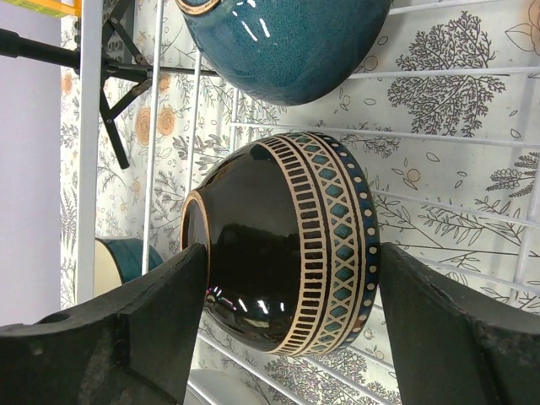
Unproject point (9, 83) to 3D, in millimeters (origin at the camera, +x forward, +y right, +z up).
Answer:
(550, -374, 172)

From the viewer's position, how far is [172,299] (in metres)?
0.109

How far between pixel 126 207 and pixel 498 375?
0.422 m

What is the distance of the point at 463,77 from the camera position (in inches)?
7.06

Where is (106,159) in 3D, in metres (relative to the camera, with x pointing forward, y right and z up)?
(0.459, -0.198, 0.053)

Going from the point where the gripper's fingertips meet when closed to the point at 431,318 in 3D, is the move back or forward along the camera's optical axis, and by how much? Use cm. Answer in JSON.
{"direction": "back", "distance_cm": 6.1}

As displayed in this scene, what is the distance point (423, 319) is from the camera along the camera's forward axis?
0.093 m

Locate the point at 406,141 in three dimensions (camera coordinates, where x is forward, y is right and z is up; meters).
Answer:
(0.201, 0.077, 0.034)

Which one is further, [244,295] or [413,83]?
[413,83]

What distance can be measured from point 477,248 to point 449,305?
0.381 ft

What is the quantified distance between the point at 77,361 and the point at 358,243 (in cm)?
9.6

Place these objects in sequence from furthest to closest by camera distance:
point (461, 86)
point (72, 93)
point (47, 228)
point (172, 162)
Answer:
point (47, 228) > point (72, 93) > point (172, 162) > point (461, 86)

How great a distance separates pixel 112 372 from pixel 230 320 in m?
0.075

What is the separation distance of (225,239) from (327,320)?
5.0cm

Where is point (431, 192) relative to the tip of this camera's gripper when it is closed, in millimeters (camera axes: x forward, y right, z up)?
(44, 79, 25)

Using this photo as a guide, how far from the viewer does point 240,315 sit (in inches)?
5.56

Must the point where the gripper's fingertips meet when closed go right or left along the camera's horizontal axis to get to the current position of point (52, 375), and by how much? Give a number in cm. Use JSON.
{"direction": "left", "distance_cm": 4.3}

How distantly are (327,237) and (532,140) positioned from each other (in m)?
0.113

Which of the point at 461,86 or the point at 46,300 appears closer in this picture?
the point at 461,86

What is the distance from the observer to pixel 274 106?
0.268 m

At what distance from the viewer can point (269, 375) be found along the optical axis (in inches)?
11.17

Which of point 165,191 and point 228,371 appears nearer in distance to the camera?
point 228,371

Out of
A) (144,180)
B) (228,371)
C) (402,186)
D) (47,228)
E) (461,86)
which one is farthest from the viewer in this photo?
(47,228)

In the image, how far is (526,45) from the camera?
0.160 m

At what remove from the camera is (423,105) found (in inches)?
7.62

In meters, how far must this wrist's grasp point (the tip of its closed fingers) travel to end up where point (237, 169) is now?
0.042

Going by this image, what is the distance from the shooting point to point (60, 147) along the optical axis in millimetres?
614
